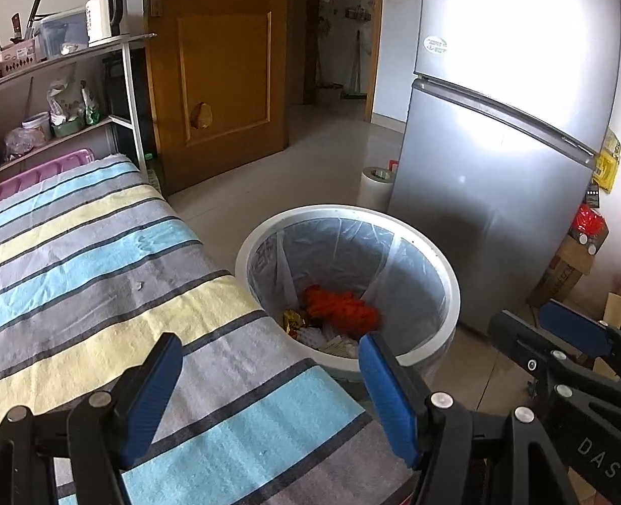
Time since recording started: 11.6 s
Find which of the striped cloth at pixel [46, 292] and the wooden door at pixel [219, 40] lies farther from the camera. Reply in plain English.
The more distant is the wooden door.
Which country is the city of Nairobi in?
Kenya
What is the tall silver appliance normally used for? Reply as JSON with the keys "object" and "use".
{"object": "refrigerator", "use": "keeping food and drinks cold"}
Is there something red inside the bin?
Yes, there is.
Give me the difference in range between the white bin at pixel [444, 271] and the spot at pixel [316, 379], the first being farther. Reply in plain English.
About 15.4 centimetres further away.
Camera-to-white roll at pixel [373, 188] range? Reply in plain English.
That's 100.5 centimetres.
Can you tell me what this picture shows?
It shows a room seen from a robot's gripper camera, with a lined bin between a table covered in striped cloth and a silver fridge, and a wooden door behind.
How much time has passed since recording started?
11.6 seconds have passed since recording started.
